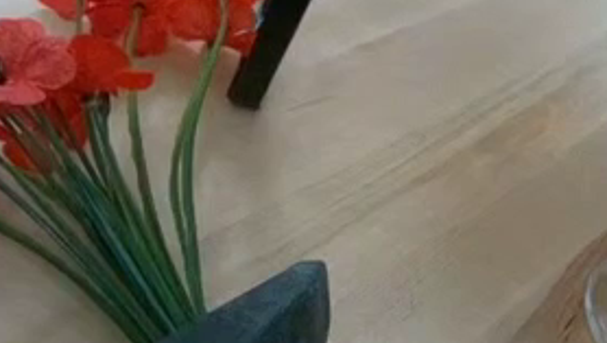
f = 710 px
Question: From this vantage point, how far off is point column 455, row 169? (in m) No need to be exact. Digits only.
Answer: 0.31

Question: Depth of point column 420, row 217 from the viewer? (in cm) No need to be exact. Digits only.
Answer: 30

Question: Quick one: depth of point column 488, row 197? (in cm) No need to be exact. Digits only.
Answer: 31

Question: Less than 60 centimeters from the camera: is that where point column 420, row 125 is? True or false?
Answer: true

